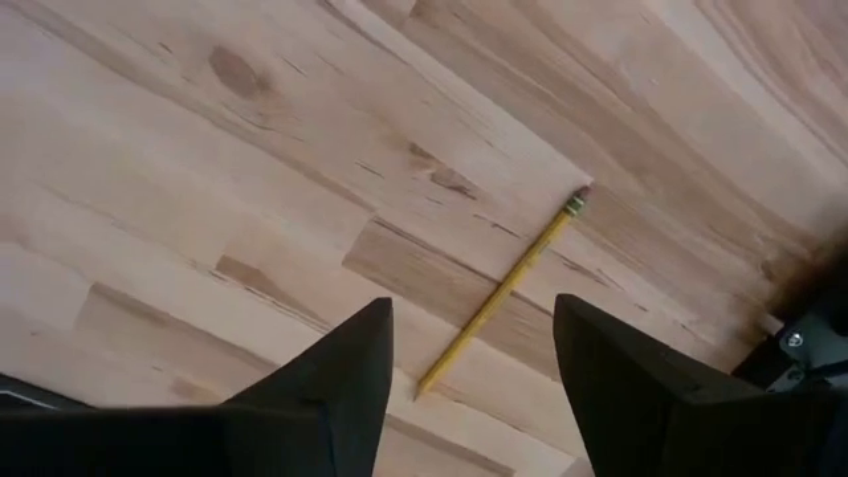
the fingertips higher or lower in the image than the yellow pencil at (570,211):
lower
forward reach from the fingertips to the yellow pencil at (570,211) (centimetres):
16
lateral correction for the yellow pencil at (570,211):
right
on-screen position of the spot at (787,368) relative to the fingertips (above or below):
below
